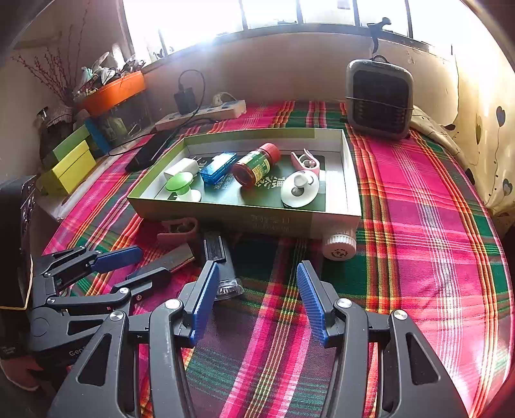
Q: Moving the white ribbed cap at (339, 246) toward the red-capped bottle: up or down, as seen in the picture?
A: up
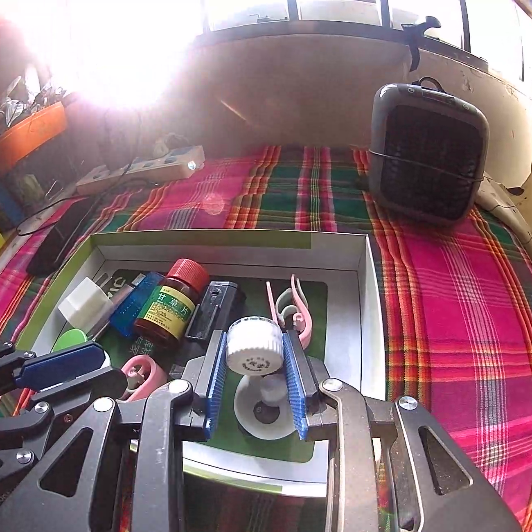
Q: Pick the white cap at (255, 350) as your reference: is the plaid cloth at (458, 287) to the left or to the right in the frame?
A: right
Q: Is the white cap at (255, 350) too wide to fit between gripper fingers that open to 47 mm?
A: no
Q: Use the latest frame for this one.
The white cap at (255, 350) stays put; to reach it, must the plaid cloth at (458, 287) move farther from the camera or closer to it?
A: closer
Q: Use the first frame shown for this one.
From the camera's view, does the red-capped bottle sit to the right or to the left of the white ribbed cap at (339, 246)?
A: left
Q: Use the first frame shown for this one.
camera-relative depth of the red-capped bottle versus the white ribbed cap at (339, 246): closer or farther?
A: farther
